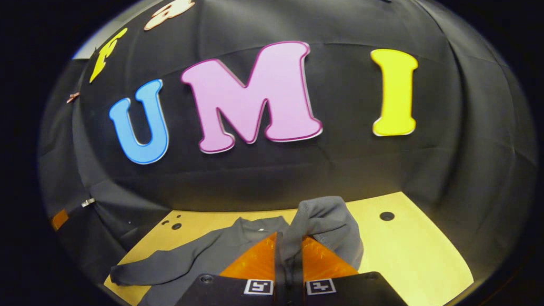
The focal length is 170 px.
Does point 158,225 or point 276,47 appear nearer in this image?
point 276,47

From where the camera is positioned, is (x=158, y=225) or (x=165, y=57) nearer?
(x=165, y=57)

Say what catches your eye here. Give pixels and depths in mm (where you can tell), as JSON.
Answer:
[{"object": "yellow bench", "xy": [420, 252]}, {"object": "grey collared shirt", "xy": [220, 250], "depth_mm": 432}, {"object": "black cloth wall", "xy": [472, 142]}]

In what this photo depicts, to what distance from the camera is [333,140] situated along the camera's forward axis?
17.21 inches

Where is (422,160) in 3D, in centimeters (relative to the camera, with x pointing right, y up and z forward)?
(54.2, -2.1, 43.2)

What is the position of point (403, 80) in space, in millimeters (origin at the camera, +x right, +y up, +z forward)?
(366, 246, 327)

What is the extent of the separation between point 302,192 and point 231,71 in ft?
1.544

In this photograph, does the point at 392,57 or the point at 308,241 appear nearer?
the point at 308,241

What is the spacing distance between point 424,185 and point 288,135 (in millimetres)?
586

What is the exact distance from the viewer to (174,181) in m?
0.564

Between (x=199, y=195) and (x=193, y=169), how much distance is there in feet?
0.485

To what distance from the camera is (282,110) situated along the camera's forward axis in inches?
16.03

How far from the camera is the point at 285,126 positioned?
425 millimetres

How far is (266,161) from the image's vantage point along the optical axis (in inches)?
19.04

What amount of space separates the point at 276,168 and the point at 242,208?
272mm

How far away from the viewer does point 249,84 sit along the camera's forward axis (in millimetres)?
386

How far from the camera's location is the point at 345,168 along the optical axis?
0.481m

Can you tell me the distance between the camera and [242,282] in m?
0.059
